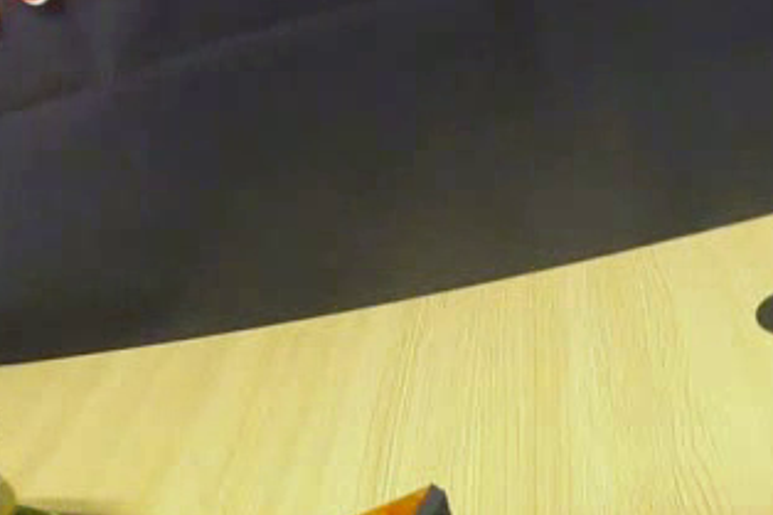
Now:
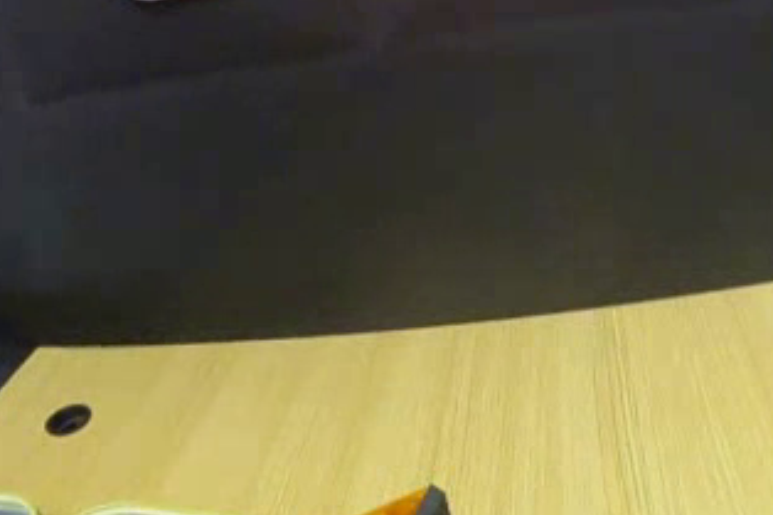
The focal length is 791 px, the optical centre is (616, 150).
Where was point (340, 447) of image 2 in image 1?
[166, 448]
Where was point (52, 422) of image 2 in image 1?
out of view
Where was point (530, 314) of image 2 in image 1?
[340, 310]
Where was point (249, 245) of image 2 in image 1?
[82, 268]
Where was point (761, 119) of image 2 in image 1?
[500, 99]
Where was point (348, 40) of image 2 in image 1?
[85, 76]
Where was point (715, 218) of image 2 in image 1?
[485, 203]
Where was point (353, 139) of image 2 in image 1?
[126, 165]
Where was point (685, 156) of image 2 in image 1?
[431, 145]
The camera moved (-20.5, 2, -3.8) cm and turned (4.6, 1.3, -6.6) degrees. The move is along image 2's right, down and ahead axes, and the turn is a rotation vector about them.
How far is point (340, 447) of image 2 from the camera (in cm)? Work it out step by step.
Same point in image 1: (166, 448)
Lens distortion: too large to triangulate
Depth by eye ≈ 53.0 cm
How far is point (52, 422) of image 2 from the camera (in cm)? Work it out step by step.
Same point in image 1: out of view, so can't triangulate
Depth by eye ≈ 55.8 cm
